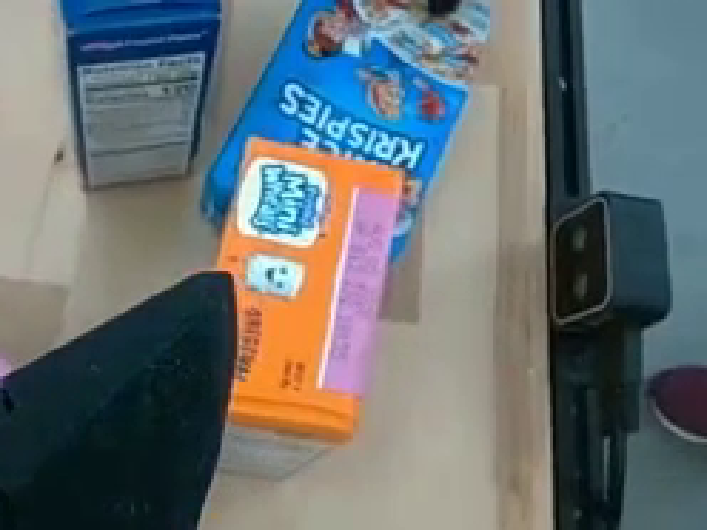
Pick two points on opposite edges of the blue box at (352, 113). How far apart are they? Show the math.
Real size: about 7.7 cm
Edge pixels: (265, 70), (441, 158)
Size in pixels = sqrt((441 - 265)^2 + (158 - 70)^2) = 197 px
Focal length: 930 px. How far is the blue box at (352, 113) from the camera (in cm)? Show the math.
Distance = focal length * real size / size in pixels = 930 * 7.7 / 197 = 36.4 cm
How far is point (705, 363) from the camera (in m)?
1.492
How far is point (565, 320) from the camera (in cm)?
36.8
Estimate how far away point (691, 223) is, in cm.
160.4
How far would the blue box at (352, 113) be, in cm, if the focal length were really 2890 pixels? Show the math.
Distance = focal length * real size / size in pixels = 2890 * 7.7 / 197 = 113.0 cm
